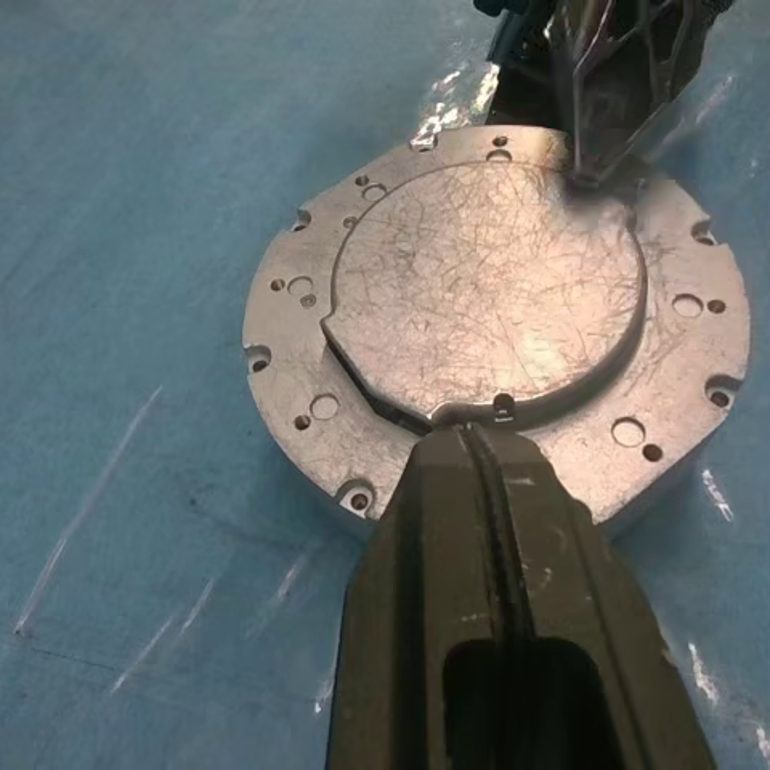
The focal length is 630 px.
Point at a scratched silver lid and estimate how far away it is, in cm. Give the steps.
Position in the image: (448, 287)
Opposite edges: (246, 318), (748, 328)
Size in pixels = sqrt((748 - 246)^2 + (328 - 318)^2) = 502 px
Real size ≈ 9.6 cm
Distance from the camera = focal length * real size / size in pixels = 630 * 9.6 / 502 = 12.0 cm
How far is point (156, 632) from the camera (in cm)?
13.2
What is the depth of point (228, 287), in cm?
18.3
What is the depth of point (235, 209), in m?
0.203
